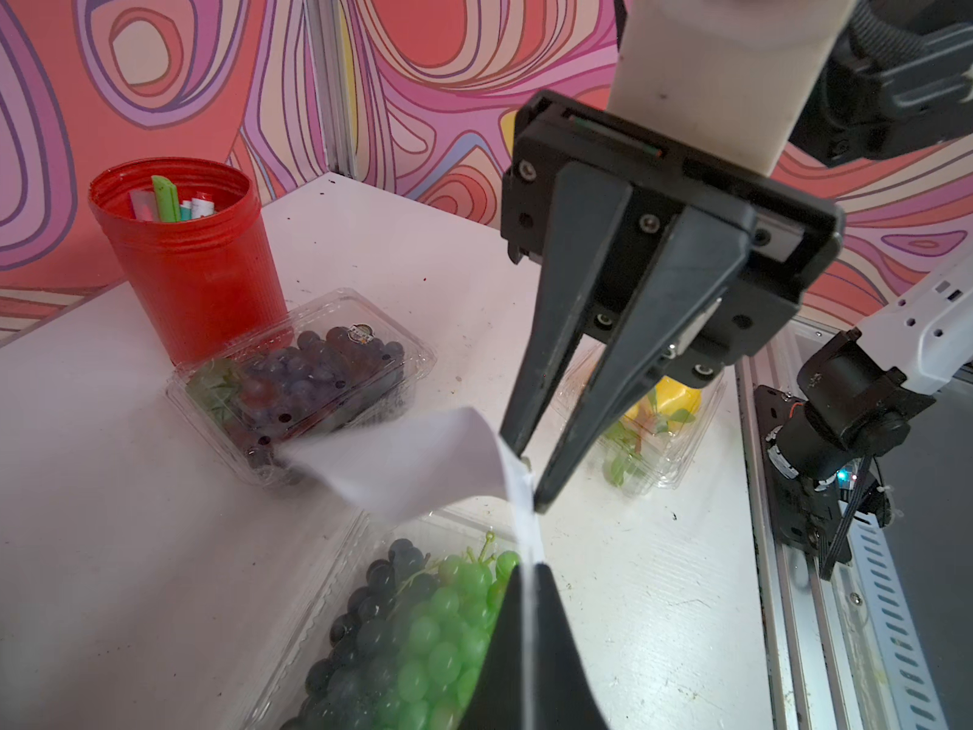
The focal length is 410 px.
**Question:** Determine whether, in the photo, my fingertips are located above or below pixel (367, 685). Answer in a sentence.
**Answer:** In the photo, the fingertips are above pixel (367, 685).

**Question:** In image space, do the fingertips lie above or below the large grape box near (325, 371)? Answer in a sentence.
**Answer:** In the photo, the fingertips are below the large grape box near (325, 371).

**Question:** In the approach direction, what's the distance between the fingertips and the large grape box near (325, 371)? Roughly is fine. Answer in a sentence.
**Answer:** The large grape box near (325, 371) lies ahead of the gripper tips, along the gripper axis, by 9 in.

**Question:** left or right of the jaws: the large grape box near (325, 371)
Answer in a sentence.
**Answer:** With the gripper as reference, the large grape box near (325, 371) sits to the left.

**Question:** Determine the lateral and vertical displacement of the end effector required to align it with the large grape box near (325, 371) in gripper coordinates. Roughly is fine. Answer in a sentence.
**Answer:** Aligning the claw with the large grape box near (325, 371) in the gripper frame takes 7 in left and 3 in down.

